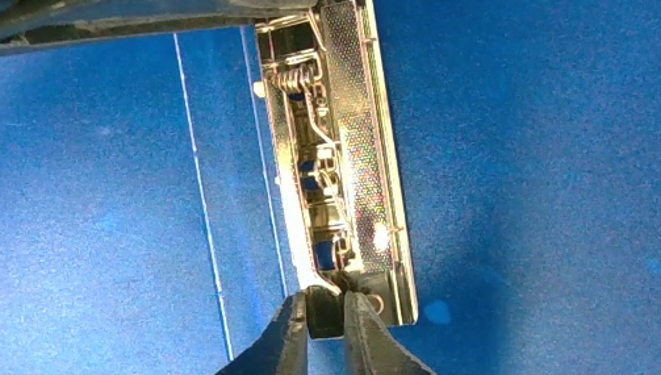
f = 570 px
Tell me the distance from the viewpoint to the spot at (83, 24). 94 mm
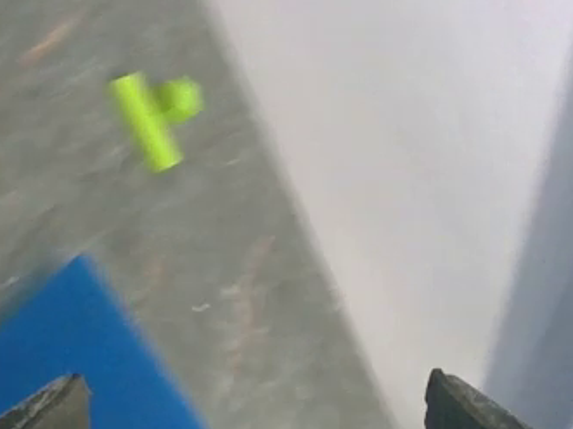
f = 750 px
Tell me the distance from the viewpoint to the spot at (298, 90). 793 mm
